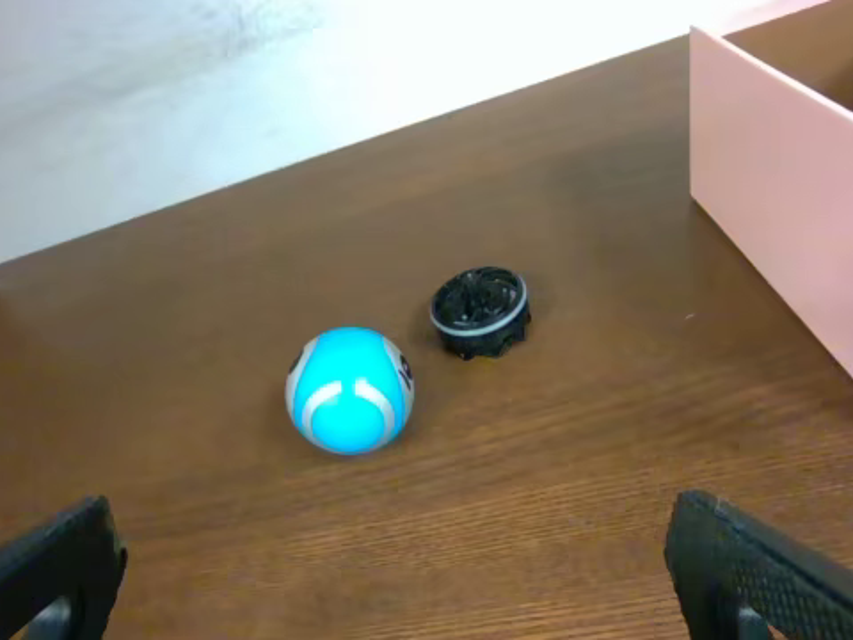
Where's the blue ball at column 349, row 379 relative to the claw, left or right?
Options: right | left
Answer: left
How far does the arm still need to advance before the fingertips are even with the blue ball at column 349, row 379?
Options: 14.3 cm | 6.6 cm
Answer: 14.3 cm
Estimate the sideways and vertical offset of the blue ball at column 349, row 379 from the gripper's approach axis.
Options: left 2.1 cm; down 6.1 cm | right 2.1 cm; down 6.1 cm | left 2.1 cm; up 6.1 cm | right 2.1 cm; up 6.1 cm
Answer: left 2.1 cm; down 6.1 cm
